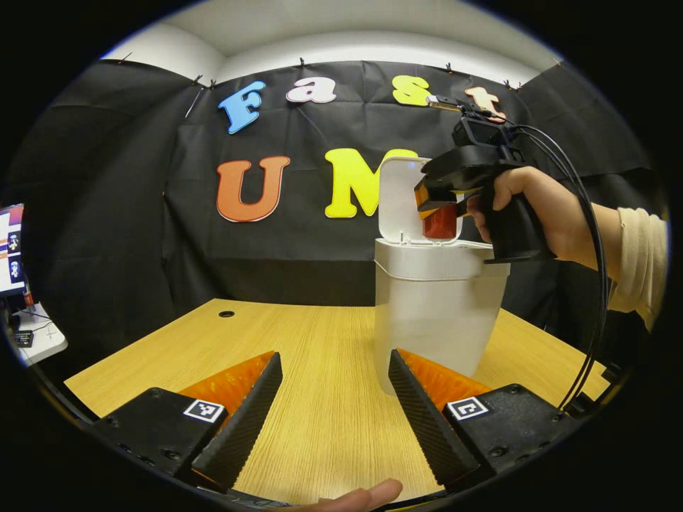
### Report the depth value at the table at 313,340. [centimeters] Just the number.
49.0

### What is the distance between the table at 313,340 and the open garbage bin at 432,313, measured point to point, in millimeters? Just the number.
324

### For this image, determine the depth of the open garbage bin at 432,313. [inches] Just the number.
10.2

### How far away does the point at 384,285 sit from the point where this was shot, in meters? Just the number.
0.317

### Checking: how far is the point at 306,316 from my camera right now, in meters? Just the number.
0.634

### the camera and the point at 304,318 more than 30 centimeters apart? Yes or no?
Yes.

